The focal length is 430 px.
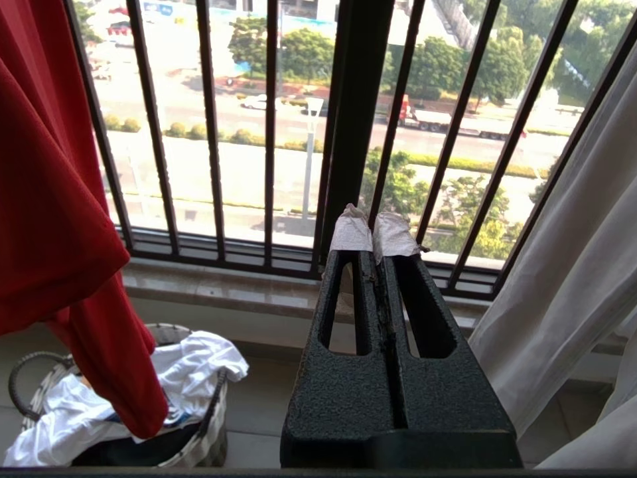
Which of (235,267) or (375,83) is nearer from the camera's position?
(375,83)

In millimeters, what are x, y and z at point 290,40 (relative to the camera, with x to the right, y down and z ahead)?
(-54, -388, 845)

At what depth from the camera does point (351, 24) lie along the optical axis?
0.76 metres

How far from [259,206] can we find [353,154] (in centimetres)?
31.4

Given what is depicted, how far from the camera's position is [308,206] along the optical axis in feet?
3.66

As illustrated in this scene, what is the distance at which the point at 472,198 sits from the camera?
1.02 meters

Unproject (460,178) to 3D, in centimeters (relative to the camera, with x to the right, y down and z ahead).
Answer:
(32.7, -13.9, 98.9)

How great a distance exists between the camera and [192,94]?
0.95 m

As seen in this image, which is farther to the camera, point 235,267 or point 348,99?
point 235,267

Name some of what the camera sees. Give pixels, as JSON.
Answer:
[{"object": "woven laundry basket", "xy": [40, 372]}]

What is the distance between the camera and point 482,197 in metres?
1.01

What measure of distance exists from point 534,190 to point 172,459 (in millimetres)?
942

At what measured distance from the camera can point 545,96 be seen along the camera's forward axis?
2.806ft

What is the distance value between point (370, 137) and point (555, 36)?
0.39 m

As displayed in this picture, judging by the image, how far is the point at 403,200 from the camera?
1.04 metres

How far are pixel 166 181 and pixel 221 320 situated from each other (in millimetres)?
408

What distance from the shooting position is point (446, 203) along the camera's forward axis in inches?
40.74
